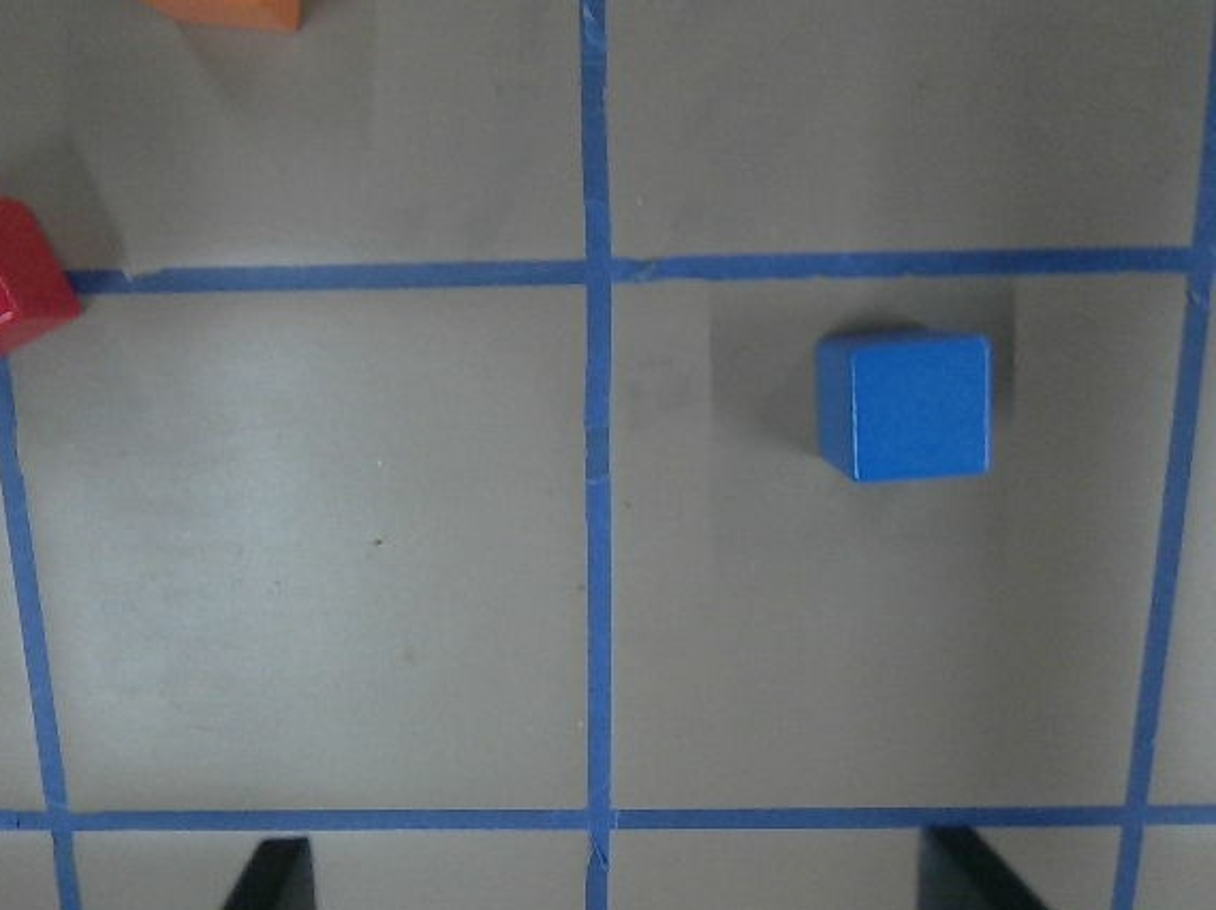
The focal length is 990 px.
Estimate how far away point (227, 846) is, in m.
0.451
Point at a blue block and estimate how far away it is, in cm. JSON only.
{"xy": [905, 398], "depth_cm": 35.4}
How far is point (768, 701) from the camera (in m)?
0.432
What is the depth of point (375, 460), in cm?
41.2
